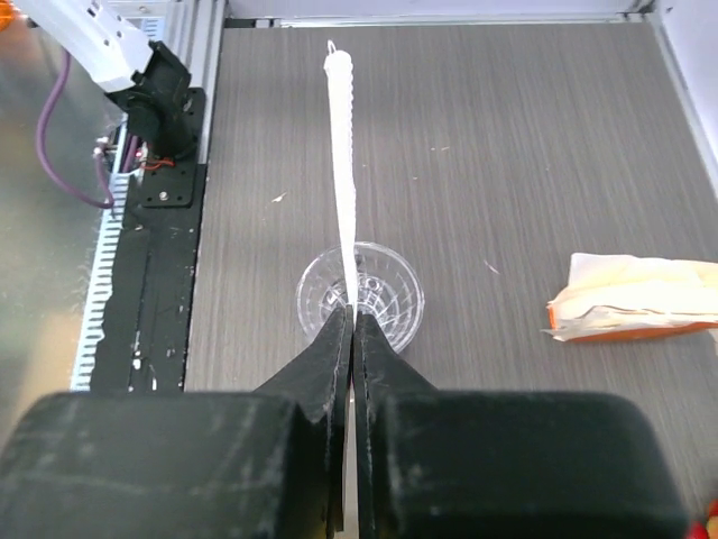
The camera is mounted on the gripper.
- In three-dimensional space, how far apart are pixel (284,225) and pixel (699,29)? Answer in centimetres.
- 68.6 centimetres
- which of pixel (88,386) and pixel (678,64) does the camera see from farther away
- Pixel (678,64)
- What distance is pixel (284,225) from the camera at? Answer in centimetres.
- 57.7 centimetres
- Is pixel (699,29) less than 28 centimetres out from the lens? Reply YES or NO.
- NO
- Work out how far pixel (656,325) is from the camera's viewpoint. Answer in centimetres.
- 42.6 centimetres
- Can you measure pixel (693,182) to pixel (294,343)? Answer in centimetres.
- 58.9 centimetres
